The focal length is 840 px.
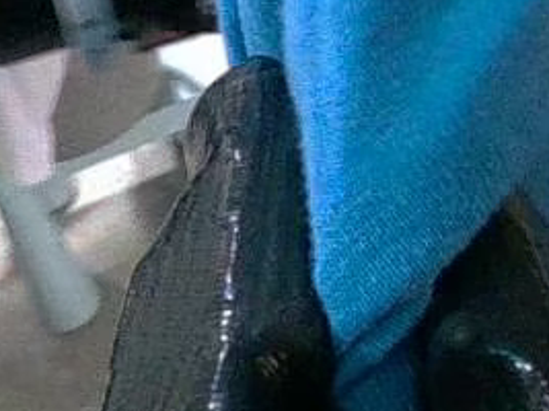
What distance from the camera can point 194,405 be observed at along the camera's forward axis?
58mm

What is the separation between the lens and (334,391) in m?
0.063

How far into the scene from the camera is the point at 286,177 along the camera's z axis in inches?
2.67

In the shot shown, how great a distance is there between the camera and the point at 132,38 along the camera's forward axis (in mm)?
219

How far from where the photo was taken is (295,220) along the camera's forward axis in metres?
0.065

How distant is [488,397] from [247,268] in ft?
0.062

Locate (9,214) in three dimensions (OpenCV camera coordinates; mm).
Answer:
(-293, 8, 933)

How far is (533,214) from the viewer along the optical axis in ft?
0.223

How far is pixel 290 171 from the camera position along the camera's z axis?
0.068 metres

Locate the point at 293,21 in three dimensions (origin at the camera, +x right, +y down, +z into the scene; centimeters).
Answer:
(0.2, -1.6, 6.9)

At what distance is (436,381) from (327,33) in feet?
0.088

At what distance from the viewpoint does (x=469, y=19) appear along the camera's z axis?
6.1cm

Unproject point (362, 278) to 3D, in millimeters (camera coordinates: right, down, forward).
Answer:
(6, 5, 62)

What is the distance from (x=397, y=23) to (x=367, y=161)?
11 millimetres

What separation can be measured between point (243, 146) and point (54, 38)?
0.159 m

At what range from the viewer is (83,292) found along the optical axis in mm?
1017
